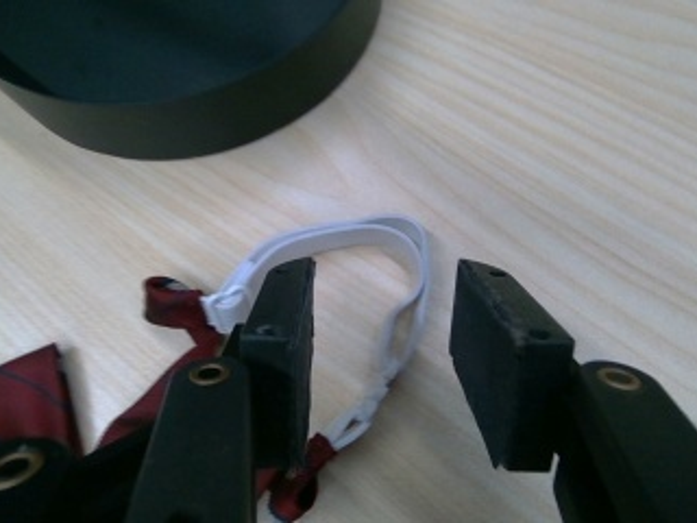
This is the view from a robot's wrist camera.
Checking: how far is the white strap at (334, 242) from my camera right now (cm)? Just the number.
14.3

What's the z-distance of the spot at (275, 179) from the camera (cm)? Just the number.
15.5

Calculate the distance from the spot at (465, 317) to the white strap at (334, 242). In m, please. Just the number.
0.060

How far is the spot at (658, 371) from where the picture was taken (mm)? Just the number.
131

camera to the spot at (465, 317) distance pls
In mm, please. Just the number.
93

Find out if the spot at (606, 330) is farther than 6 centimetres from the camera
yes

